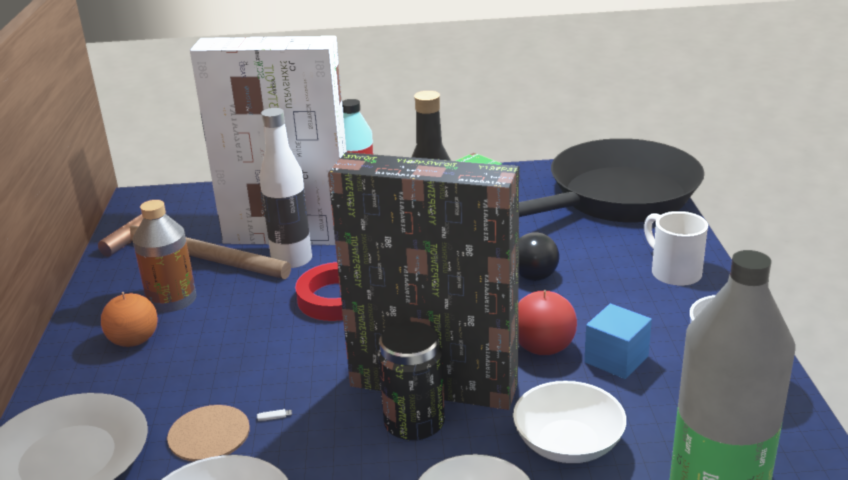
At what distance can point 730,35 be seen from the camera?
16.660 feet

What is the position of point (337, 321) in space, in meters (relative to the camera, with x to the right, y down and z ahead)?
(-0.115, 0.108, 1.262)

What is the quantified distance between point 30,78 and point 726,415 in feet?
3.256

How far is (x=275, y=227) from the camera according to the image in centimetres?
135.6

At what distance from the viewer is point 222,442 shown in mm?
1059

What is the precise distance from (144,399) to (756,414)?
0.703 metres

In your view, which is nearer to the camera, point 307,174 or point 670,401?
point 670,401

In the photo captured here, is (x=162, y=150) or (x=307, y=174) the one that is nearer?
(x=307, y=174)

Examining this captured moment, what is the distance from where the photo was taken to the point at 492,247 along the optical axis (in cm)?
98.9

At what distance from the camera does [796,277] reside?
9.862 ft

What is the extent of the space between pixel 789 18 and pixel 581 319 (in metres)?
4.631

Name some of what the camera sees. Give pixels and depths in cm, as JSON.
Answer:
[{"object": "coaster", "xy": [208, 432], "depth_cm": 107.5}]

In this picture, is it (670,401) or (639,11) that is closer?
(670,401)

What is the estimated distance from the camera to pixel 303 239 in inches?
54.18

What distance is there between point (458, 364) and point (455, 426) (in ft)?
0.227

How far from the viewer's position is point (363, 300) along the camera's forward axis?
1071mm

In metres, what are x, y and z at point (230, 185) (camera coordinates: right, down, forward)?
(-0.285, -0.080, 1.405)

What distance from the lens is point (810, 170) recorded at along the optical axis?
11.980ft
